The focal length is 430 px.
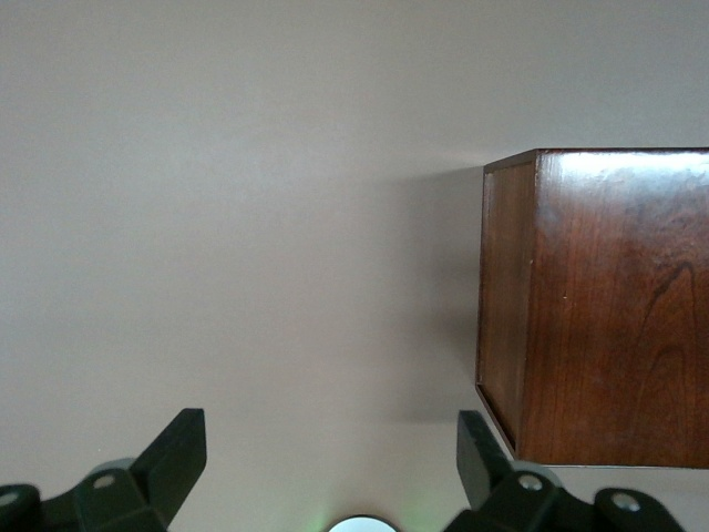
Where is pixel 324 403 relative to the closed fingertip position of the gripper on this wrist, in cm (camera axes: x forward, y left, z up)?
(53.4, 4.5, -15.4)

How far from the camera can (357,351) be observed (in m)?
0.683

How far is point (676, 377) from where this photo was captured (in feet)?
1.483

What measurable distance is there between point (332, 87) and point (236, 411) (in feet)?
1.747

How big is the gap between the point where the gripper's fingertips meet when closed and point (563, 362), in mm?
371

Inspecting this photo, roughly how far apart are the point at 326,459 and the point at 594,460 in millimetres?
411

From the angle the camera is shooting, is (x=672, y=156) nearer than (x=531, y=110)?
Yes

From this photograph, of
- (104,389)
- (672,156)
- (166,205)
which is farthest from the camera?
(104,389)

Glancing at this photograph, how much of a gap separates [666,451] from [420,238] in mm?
392

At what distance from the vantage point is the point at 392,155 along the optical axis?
63.4 centimetres

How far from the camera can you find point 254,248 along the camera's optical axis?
2.177 ft

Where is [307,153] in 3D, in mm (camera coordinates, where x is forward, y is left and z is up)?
(638, 75, 174)

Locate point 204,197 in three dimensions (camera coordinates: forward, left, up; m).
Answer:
(0.655, 0.235, 0.112)

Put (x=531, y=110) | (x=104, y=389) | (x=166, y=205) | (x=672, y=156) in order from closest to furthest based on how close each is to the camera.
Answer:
(x=672, y=156), (x=531, y=110), (x=166, y=205), (x=104, y=389)

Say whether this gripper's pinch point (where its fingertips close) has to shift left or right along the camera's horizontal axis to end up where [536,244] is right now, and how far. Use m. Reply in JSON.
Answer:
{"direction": "right", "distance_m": 0.192}

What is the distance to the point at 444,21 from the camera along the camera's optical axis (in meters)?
0.603

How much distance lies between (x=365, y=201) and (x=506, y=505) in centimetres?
57.3

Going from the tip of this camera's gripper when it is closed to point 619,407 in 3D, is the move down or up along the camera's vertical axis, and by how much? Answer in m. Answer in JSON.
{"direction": "down", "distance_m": 0.085}

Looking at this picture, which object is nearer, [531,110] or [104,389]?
[531,110]

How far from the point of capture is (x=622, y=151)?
0.420 meters

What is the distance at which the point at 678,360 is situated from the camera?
449 mm

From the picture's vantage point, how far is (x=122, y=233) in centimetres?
66.8

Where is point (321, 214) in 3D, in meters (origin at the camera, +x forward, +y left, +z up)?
(0.652, 0.055, 0.085)

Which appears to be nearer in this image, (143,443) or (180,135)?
(180,135)

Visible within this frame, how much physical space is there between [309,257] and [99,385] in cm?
41.6

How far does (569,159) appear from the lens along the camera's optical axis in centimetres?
42.2

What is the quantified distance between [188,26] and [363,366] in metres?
0.572
